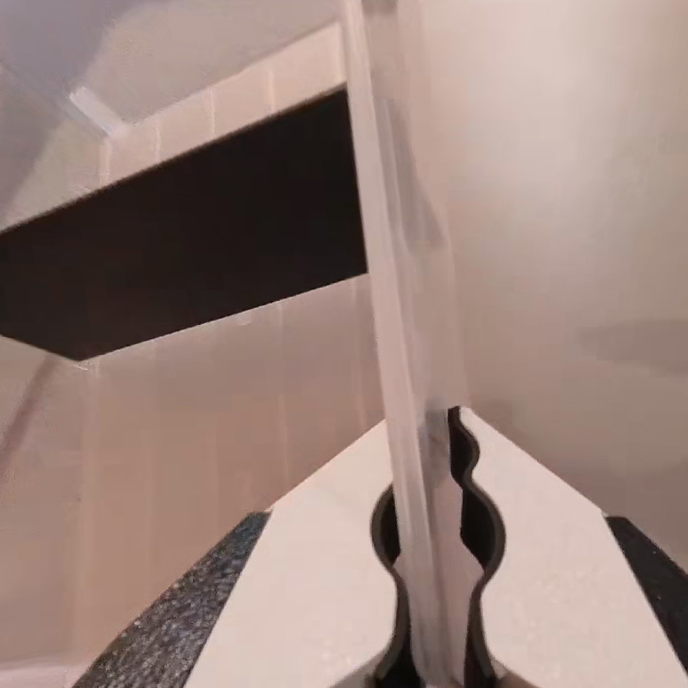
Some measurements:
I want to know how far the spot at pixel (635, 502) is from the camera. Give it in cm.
22.3 centimeters
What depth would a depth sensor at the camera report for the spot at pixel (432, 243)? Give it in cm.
16.5 centimeters
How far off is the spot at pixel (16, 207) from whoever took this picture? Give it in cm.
29.5 centimeters
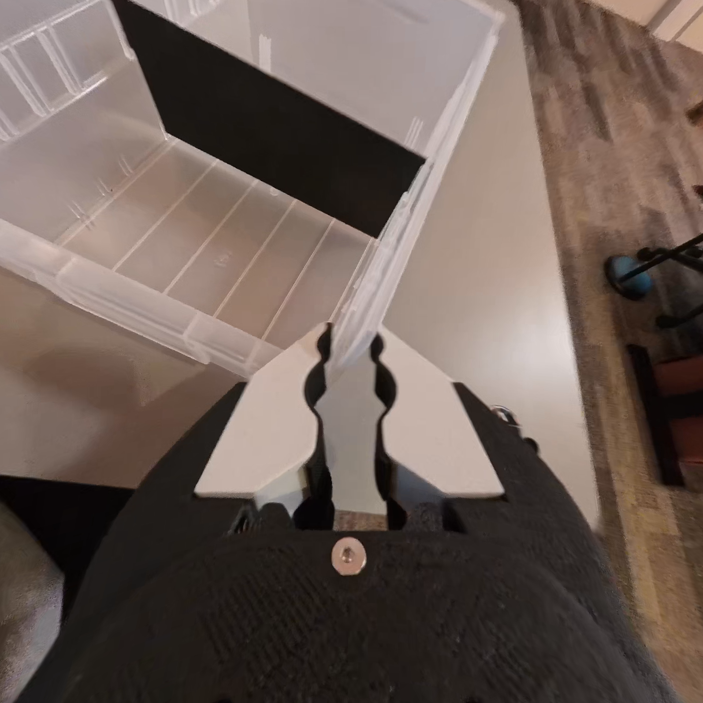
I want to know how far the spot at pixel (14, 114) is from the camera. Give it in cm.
14.8 centimeters
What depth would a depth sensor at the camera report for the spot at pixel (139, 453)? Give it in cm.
16.0 centimeters
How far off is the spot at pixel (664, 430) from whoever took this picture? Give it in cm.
114.6 centimeters
